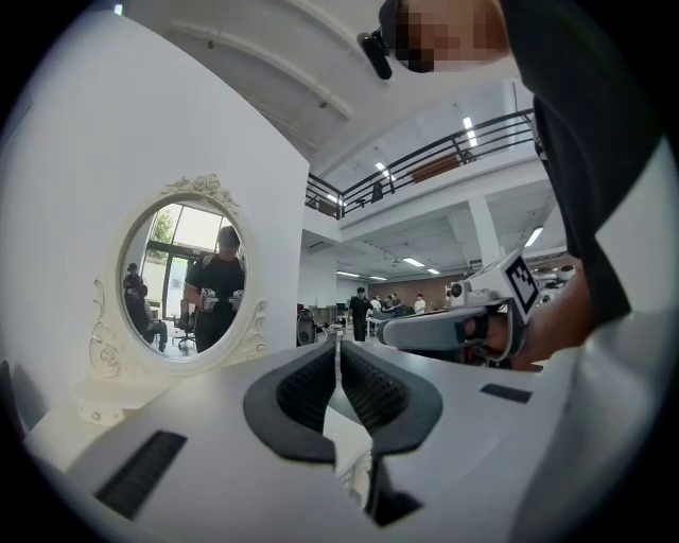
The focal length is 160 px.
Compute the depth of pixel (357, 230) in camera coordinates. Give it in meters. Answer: About 3.023 meters from the camera.
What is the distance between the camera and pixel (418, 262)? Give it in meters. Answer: Roughly 4.058 meters from the viewpoint.
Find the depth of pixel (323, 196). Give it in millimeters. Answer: Depth: 3229 millimeters.
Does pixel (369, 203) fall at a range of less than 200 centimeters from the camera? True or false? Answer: False
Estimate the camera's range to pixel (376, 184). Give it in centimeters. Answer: Estimated at 301.4 centimeters.
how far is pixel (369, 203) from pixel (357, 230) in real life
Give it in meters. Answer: About 0.712 meters.
